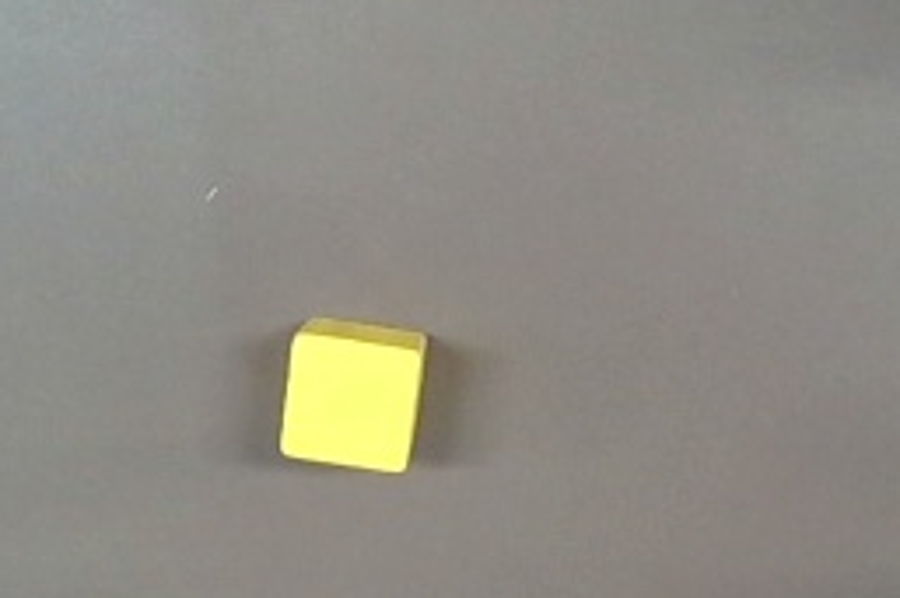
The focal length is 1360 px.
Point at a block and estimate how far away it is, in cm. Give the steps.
Pixel: (355, 393)
Endpoints: (344, 465), (362, 323)
Apparent size = √((362 − 344)² + (465 − 323)²) = 143 px
Physical size ≈ 5.6 cm
Distance from the camera = focal length × physical size / apparent size = 1360 × 5.6 / 143 = 53.3 cm
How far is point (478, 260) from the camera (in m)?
0.561
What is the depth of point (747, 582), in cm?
59.1
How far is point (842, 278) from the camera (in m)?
0.563
